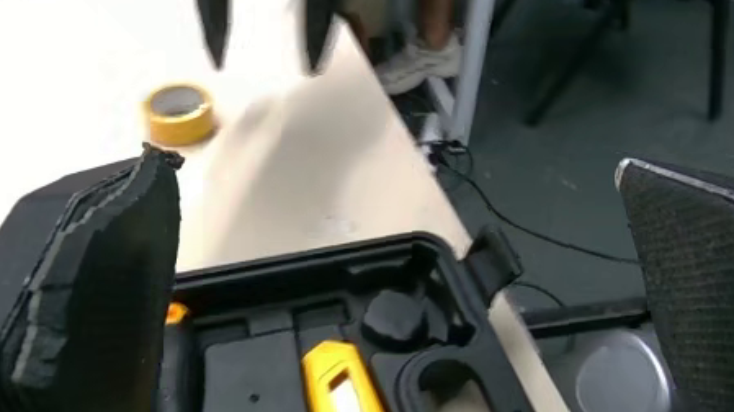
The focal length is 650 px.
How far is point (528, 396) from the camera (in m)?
0.291
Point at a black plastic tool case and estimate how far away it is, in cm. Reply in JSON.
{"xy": [264, 313], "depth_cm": 31.2}
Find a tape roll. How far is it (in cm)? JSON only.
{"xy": [180, 110], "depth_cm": 46.8}
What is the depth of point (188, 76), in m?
0.544
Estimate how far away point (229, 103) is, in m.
0.506
